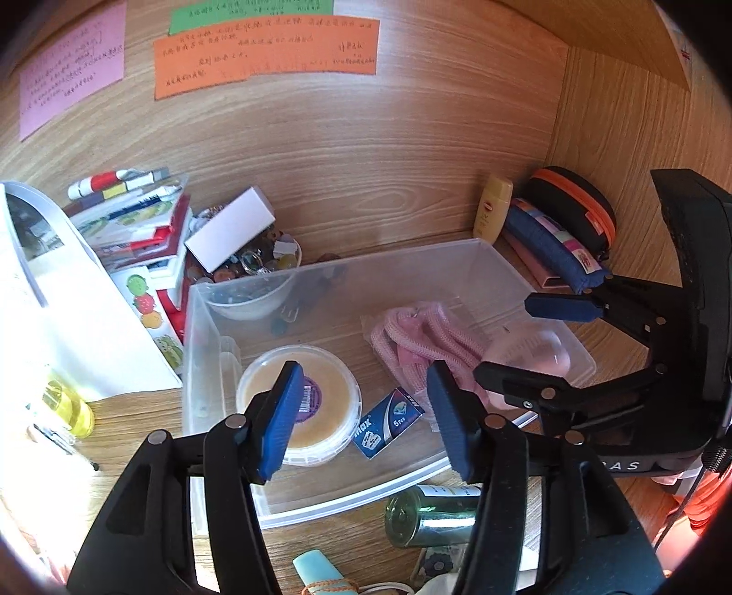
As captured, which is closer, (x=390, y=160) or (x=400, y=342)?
(x=400, y=342)

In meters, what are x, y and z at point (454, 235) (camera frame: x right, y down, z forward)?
(0.127, -0.087, 0.387)

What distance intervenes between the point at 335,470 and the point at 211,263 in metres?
0.18

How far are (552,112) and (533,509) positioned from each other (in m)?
0.51

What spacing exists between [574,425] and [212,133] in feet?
1.04

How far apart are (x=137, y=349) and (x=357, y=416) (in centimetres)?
17.0

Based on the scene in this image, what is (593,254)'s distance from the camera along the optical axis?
0.934 feet

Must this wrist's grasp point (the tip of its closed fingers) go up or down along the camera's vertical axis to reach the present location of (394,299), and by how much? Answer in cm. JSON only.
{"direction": "up", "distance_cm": 3.2}

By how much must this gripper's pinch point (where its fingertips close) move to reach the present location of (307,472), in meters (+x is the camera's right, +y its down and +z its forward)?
(-0.041, 0.086, 0.032)

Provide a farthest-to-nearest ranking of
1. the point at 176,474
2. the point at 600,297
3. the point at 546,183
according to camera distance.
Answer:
the point at 546,183 > the point at 600,297 > the point at 176,474

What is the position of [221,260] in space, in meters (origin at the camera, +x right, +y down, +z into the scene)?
(-0.117, -0.029, 0.203)

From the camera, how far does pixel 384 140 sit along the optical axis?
0.27m

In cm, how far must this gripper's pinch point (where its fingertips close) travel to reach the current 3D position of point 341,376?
2.1

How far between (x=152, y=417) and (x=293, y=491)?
137 mm

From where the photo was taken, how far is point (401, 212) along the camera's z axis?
340 mm

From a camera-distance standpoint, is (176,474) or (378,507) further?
(378,507)

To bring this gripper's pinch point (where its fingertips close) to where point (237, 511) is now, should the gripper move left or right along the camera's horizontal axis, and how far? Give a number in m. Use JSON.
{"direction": "left", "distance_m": 0.027}

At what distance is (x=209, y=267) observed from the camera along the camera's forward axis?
201 mm

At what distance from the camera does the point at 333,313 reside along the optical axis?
25.0cm

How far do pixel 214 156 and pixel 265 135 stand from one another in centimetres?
5.1

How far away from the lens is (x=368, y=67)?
8.05 inches

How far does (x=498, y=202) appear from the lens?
32.3 centimetres

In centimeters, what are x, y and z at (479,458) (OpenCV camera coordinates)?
(3.1, 4.5, 6.4)

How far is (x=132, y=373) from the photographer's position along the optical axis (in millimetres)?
167

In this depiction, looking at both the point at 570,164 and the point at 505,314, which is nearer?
the point at 505,314

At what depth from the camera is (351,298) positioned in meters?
0.24

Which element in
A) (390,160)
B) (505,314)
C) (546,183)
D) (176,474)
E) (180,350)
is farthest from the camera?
(546,183)
